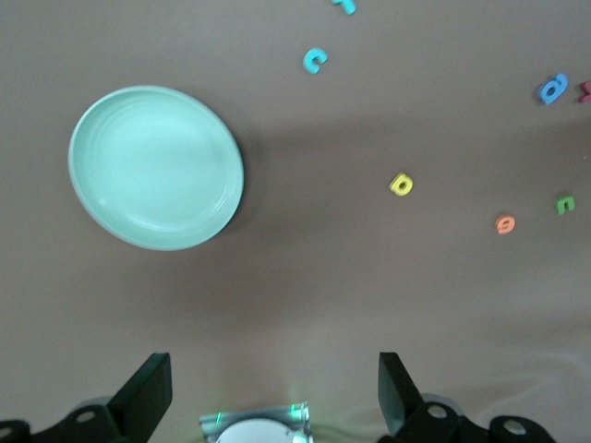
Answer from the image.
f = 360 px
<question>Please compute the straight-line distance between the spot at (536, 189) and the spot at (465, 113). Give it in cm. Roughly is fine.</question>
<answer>16</answer>
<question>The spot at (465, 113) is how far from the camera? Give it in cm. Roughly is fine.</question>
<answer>45</answer>
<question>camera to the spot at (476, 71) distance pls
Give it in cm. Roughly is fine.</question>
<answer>43</answer>
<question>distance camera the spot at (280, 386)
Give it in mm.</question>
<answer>612</answer>
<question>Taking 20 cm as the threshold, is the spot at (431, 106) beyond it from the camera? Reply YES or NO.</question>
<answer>YES</answer>
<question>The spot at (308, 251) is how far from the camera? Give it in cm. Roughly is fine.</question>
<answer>51</answer>
